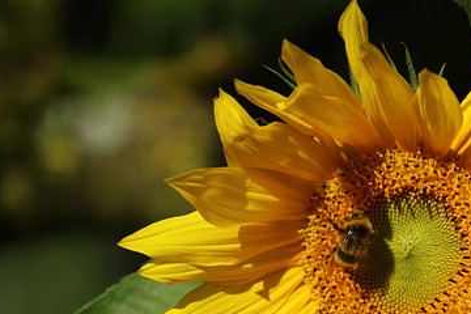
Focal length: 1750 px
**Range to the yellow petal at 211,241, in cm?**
The depth is 49.8 cm.

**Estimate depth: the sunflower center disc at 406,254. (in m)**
Close to 0.532 m.

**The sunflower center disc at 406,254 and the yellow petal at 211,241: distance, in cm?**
About 6.6 cm apart.

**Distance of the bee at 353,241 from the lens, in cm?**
51.6 cm.

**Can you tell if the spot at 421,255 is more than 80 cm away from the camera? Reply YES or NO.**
NO.

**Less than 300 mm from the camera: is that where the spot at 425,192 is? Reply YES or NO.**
NO.

